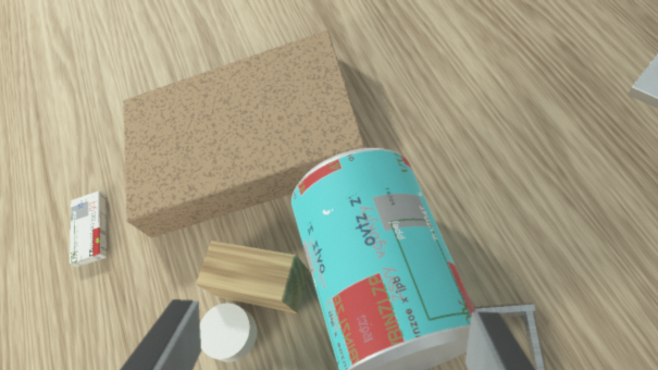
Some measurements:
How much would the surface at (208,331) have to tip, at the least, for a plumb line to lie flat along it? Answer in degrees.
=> 90
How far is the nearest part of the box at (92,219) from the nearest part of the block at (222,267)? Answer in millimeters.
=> 94
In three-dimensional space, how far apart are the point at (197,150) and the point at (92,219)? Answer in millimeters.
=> 99
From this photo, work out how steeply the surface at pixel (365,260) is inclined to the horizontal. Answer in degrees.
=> 7
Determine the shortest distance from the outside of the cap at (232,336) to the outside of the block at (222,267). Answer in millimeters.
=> 4
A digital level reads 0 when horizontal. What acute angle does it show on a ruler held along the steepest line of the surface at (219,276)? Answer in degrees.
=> 0
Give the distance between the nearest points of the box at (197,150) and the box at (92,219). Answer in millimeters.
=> 36
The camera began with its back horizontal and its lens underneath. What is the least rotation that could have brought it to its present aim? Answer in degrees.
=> 30
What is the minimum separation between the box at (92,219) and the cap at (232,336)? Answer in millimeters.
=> 101
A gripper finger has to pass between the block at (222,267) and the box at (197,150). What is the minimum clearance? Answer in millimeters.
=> 32
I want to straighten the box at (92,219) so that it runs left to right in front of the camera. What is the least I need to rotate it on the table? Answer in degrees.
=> 76
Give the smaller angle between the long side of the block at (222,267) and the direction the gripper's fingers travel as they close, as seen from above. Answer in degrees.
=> 12
